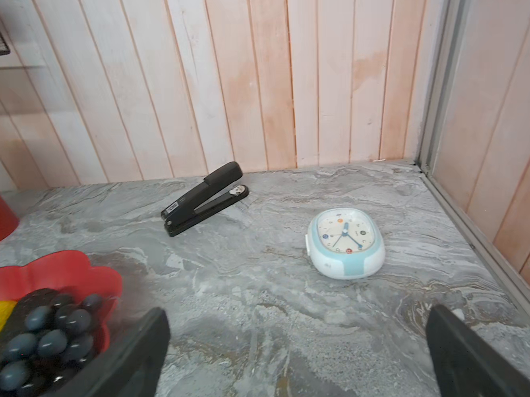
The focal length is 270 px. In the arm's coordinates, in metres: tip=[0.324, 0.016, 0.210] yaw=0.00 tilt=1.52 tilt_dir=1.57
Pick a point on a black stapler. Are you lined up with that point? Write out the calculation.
Black stapler: at (182, 214)
Spot straight below the gripper: below the picture
Error right in the picture: about -0.188 m
Error up in the picture: about 0.283 m
Picture right, in the arm's axes = (cos(yaw), sin(yaw)) = (cos(0.00), sin(0.00)) = (1.000, 0.000)
Picture up, in the arm's axes = (-sin(yaw), cos(yaw)) = (0.000, 1.000)
Move = error right * picture right + error up * picture up = -0.188 * (1.000, 0.000) + 0.283 * (0.000, 1.000) = (-0.188, 0.283) m
New position = tip + move = (0.324, 0.016) + (-0.188, 0.283) = (0.136, 0.299) m
Length of the move = sqrt((-0.188)^2 + 0.283^2) = 0.340 m
Lined up (within 0.02 m)? 0.340 >= 0.02, so no
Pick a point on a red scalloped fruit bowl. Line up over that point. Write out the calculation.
Red scalloped fruit bowl: at (63, 271)
Spot straight below the gripper: below the picture
Error right in the picture: about -0.296 m
Error up in the picture: about 0.175 m
Picture right, in the arm's axes = (cos(yaw), sin(yaw)) = (cos(0.00), sin(0.00)) = (1.000, 0.000)
Picture up, in the arm's axes = (-sin(yaw), cos(yaw)) = (0.000, 1.000)
Move = error right * picture right + error up * picture up = -0.296 * (1.000, 0.000) + 0.175 * (0.000, 1.000) = (-0.296, 0.175) m
New position = tip + move = (0.324, 0.016) + (-0.296, 0.175) = (0.028, 0.191) m
Length of the move = sqrt((-0.296)^2 + 0.175^2) = 0.344 m
Lined up before the move (within 0.02 m)? 0.344 >= 0.02, so no
